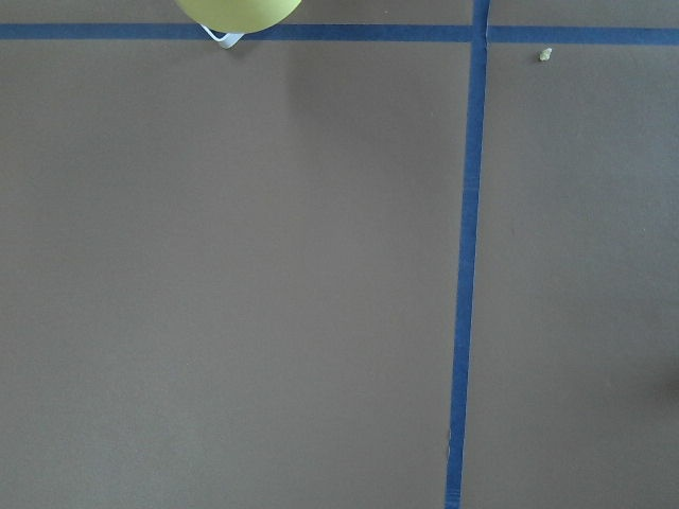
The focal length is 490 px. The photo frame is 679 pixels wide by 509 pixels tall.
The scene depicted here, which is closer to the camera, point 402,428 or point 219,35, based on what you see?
point 219,35

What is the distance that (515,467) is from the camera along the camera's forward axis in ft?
1.05

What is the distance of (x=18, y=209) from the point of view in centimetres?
32.7

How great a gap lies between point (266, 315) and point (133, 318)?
0.09 m

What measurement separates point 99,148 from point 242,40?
116 mm

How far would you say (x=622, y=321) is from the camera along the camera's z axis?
0.31 m

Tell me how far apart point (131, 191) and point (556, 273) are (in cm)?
27.6

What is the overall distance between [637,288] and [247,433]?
0.873 feet

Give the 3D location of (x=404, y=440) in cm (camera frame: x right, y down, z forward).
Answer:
(4.3, 12.0, 32.5)

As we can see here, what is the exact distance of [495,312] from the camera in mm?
312

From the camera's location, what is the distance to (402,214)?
31.0cm

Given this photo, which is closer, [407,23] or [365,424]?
[407,23]

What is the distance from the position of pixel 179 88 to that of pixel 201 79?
0.59 inches

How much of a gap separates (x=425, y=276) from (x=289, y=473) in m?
0.16

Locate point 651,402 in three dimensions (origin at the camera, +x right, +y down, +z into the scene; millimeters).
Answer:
(197, 92, 311)

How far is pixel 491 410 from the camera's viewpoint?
1.045ft

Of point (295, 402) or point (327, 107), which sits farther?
point (295, 402)

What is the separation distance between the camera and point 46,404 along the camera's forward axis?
0.34 m

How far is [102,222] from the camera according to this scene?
0.32m

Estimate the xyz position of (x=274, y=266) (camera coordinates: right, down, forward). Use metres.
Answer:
(-0.042, 0.006, 0.319)

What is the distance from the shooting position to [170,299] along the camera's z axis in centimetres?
32.6
